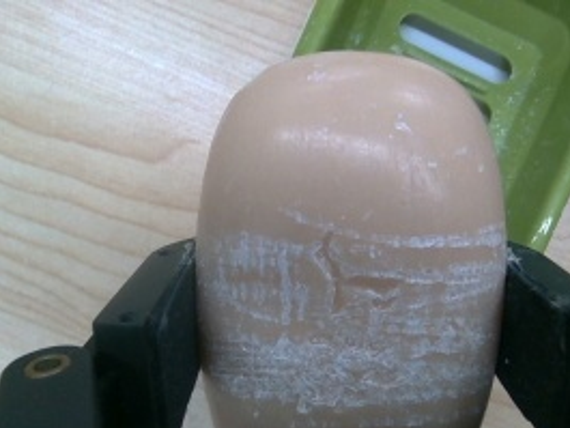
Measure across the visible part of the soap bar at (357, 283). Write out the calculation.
Actual span ≈ 5.3 cm
Opposite edges: (198, 283), (502, 283)
Span in the image = 502 - 198 = 304 px
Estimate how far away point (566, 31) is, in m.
0.151
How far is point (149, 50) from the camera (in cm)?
16.7
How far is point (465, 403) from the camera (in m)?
0.081
